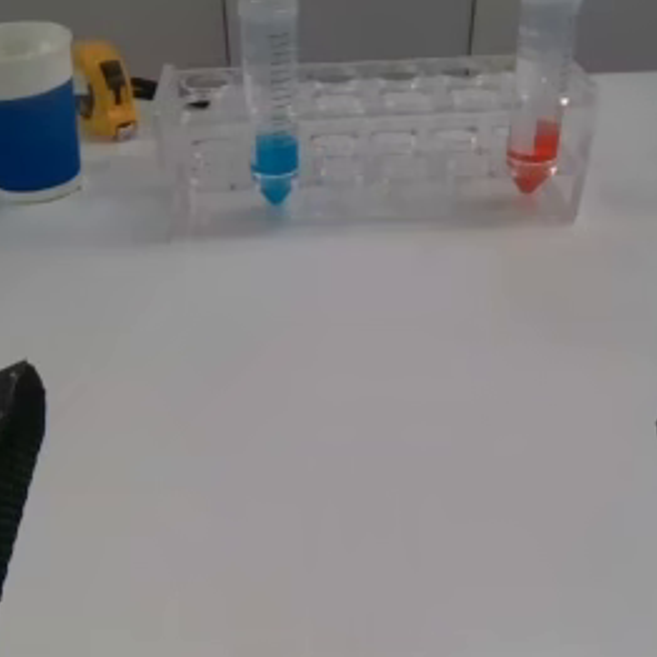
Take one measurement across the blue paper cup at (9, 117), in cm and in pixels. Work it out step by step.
Actual size ≈ 10.6 cm
Opposite edges: (3, 23), (15, 198)
Apparent size = √((15 − 3)² + (198 − 23)²) = 175 px
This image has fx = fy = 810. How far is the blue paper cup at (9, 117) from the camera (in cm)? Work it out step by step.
Distance = focal length × actual size / apparent size = 810 × 10.6 / 175 = 49.1 cm
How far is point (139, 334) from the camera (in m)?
0.400
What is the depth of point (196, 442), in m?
0.338
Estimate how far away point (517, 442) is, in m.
0.329
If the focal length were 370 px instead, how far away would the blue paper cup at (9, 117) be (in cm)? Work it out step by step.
Distance = focal length × actual size / apparent size = 370 × 10.6 / 175 = 22.4 cm
